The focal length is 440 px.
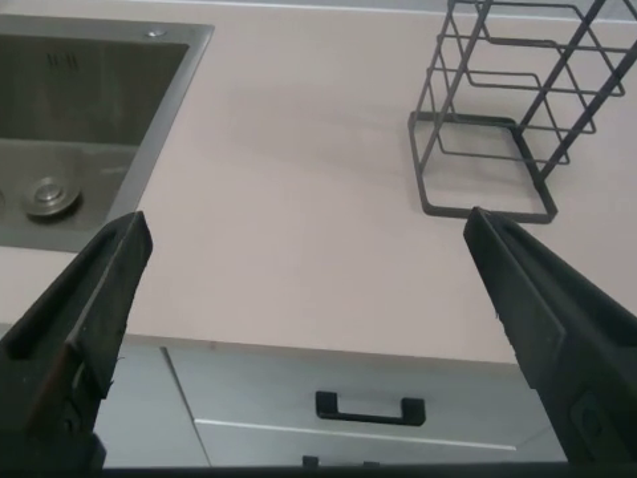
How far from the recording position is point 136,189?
40.5 cm

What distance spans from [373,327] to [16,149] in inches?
24.49

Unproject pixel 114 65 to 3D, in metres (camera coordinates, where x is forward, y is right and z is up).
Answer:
(0.573, -0.280, 0.238)

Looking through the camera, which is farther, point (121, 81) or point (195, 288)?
point (121, 81)

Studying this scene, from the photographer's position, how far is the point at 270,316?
0.330 meters

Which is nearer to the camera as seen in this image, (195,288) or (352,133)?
(195,288)

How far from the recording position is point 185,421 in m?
0.480

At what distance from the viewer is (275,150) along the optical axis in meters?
0.449

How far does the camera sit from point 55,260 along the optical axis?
0.349 metres

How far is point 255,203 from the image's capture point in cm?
40.0

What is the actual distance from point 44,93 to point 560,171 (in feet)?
2.201

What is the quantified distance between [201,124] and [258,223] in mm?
159

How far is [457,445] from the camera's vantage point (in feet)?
1.690

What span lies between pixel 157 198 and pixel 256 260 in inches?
4.76

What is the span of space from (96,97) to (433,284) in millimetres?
535

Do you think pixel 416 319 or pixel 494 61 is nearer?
pixel 416 319

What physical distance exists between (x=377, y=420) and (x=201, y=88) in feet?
1.362

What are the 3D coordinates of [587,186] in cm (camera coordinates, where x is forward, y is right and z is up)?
(44.2, 25.7, 5.0)

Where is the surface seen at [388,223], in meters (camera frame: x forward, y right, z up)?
(0.395, 0.061, 0.013)

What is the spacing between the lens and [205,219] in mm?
385

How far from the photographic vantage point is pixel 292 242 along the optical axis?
0.375 metres
